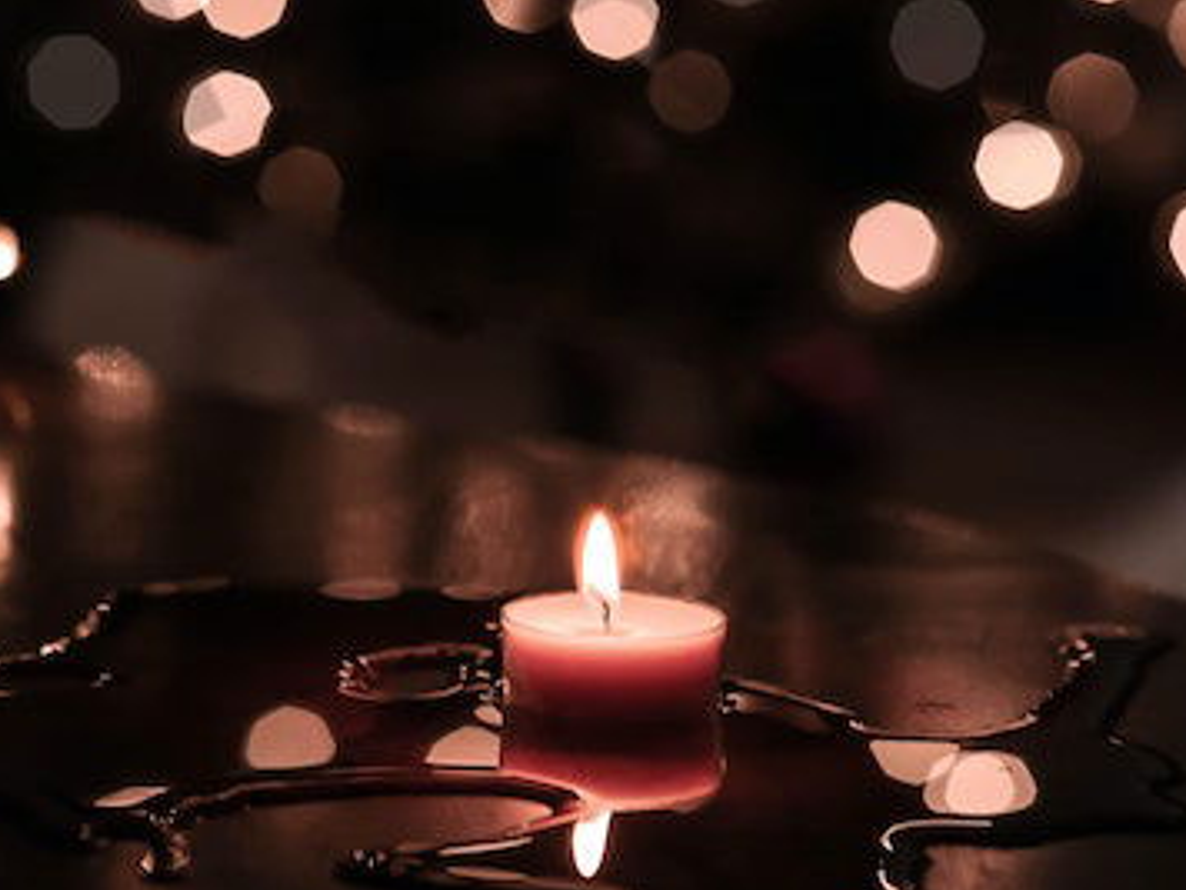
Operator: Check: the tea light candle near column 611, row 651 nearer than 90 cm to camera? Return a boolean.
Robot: true
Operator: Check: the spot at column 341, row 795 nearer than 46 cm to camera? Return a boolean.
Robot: false
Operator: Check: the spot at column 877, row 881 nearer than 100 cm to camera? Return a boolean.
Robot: true
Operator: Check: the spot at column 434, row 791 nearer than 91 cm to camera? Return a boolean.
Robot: true
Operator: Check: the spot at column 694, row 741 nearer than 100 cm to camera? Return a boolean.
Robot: true
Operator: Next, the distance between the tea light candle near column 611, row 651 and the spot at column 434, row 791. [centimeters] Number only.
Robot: 3.9
